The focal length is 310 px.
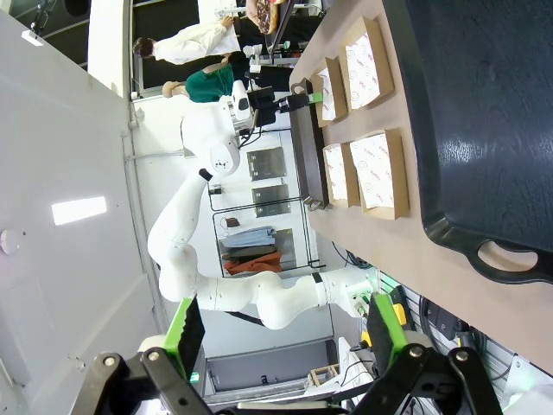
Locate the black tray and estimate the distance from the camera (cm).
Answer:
[485, 112], 26.6 cm

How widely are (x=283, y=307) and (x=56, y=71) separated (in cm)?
295.0

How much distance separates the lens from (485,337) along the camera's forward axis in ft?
1.529

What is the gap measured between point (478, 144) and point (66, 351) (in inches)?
106.53

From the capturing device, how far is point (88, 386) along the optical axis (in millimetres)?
73

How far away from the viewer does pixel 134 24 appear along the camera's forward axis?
3619 mm

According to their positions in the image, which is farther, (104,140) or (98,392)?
(104,140)

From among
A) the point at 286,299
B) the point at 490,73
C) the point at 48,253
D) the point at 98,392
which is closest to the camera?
the point at 98,392

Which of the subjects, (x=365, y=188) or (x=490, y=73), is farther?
(x=365, y=188)

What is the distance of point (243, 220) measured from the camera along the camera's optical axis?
4374 millimetres

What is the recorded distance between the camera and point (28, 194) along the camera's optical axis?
1787 millimetres

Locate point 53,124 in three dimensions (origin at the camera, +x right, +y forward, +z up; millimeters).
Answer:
(-2012, 2181, 793)

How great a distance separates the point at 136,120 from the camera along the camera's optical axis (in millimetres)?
4143

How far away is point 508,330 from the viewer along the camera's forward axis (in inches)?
10.44

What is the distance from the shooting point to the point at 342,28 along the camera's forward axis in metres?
0.560

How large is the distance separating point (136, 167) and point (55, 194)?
2131mm

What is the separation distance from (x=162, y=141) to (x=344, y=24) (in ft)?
13.738

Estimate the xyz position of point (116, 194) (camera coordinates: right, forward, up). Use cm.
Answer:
(-206.0, 356.1, 25.8)
